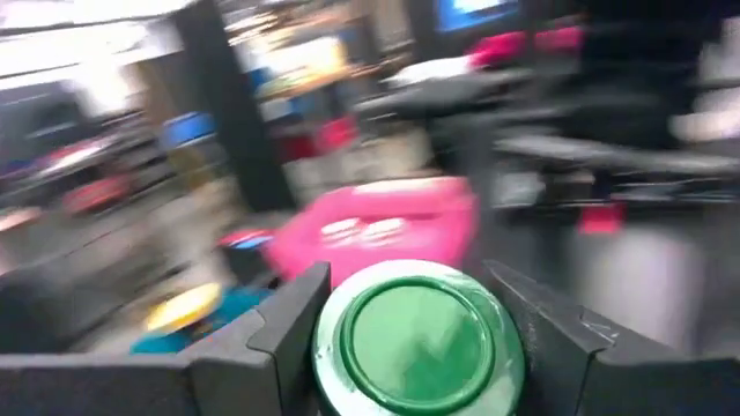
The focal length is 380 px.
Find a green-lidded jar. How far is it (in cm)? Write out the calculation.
Pixel: (420, 356)
Endpoints: (315, 338), (518, 338)
Span in pixels = 518 - 315 = 203 px
Actual span ≈ 4.5 cm
Depth = focal length · actual span / span in pixels = 380 · 4.5 / 203 = 8.4 cm
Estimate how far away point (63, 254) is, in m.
2.828
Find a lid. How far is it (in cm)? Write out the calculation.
Pixel: (414, 325)
Endpoints: (340, 346), (493, 346)
Span in pixels = 493 - 340 = 153 px
Actual span ≈ 3.3 cm
Depth = focal length · actual span / span in pixels = 380 · 3.3 / 153 = 8.2 cm
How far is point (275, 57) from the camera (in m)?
3.023
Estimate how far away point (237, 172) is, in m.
3.122
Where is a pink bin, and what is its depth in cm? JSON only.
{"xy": [401, 213], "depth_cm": 62.4}
